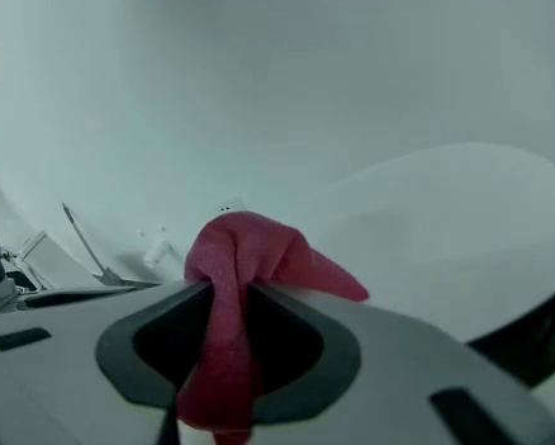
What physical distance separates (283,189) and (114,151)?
444mm

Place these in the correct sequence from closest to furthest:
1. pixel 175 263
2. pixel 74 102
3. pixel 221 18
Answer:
pixel 221 18, pixel 74 102, pixel 175 263

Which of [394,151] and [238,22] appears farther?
[394,151]

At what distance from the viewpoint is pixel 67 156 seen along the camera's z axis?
380 mm

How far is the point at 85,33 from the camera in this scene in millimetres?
143

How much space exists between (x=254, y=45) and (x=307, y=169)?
225mm

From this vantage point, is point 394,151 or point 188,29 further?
point 394,151

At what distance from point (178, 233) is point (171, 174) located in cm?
23.2

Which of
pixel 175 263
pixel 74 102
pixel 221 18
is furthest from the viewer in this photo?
pixel 175 263

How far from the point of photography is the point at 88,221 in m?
0.646

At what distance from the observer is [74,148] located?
35.8 cm

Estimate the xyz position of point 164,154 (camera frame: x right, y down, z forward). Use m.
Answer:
(-0.247, -0.148, 0.353)

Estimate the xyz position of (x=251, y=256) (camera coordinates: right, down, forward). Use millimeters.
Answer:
(-15, 21, 114)

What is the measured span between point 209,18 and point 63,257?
786 mm

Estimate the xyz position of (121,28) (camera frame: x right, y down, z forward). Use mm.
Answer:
(-264, -349, 159)

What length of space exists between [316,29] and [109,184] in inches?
26.10

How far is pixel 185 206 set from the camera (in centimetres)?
45.6

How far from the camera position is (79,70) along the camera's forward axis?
0.645 ft

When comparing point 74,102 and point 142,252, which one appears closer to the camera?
point 74,102

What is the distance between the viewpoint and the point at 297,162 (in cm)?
33.9

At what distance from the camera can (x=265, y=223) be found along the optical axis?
126 mm

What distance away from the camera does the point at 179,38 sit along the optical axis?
0.630ft
